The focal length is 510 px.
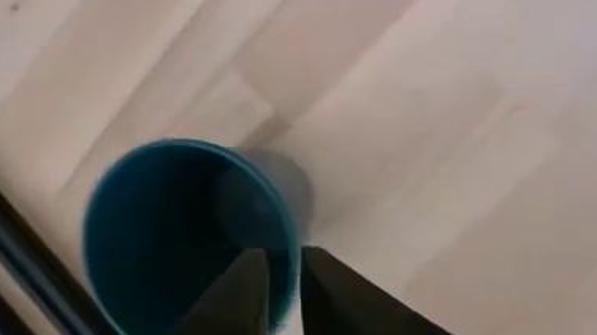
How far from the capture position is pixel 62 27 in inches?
10.77

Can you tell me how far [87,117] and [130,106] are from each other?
2.7cm

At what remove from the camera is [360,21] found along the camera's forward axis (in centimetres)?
25.5

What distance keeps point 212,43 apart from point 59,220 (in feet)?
0.446

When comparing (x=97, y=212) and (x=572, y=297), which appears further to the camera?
(x=572, y=297)

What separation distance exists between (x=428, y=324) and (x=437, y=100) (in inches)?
7.63

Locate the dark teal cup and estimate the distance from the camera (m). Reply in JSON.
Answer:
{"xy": [178, 250], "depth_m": 0.226}

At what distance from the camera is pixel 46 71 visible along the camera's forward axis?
277 millimetres

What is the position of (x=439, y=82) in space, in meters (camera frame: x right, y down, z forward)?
(0.065, -0.040, 0.253)

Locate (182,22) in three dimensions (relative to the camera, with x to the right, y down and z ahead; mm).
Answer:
(-61, -76, 265)

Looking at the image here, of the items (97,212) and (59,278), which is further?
(59,278)

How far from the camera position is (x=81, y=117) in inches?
10.88

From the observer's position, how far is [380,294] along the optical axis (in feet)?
0.271

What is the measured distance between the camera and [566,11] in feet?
0.798

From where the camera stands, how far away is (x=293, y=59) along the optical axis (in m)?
0.260

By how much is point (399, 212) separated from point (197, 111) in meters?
0.116

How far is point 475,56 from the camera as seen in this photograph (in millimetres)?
250
